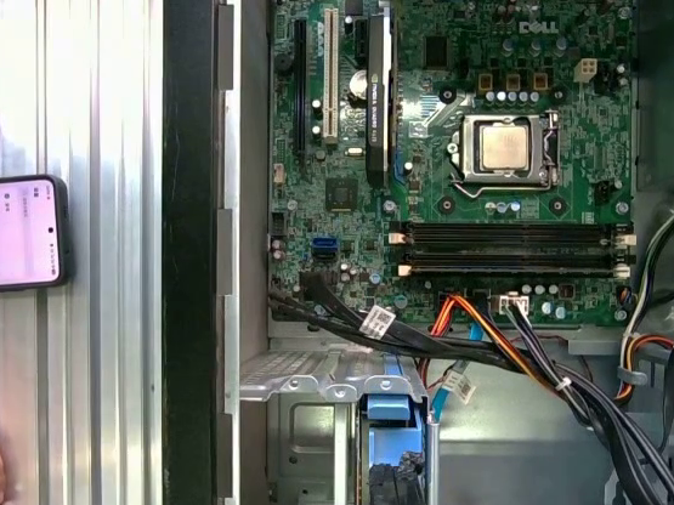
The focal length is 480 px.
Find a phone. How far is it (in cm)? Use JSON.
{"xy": [22, 254], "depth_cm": 33.8}
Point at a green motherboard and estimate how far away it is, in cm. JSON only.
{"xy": [498, 118], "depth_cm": 31.9}
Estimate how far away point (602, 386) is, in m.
0.33
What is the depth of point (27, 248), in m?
0.34
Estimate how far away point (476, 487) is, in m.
0.34
